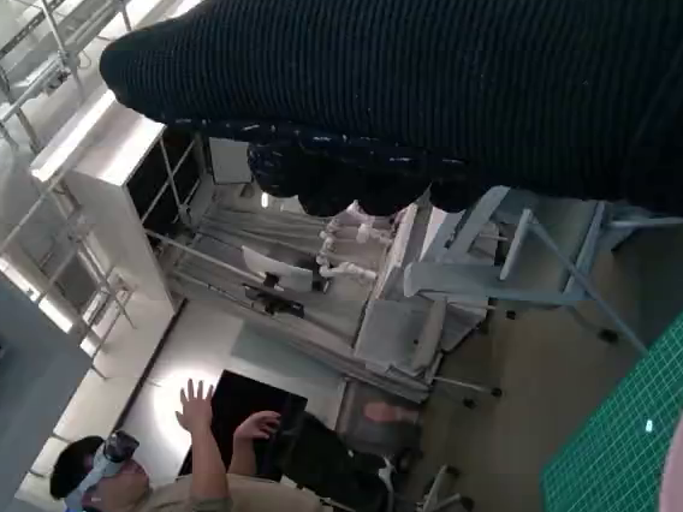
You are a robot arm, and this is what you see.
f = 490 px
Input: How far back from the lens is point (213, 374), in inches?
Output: approx. 172.2 in
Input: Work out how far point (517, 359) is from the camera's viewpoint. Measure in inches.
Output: approx. 101.1 in
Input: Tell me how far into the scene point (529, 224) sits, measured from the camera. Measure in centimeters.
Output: approx. 125.0 cm
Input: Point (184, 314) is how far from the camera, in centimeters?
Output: approx. 457.4 cm
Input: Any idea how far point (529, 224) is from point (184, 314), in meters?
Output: approx. 3.923 m
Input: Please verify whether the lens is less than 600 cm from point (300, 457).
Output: yes
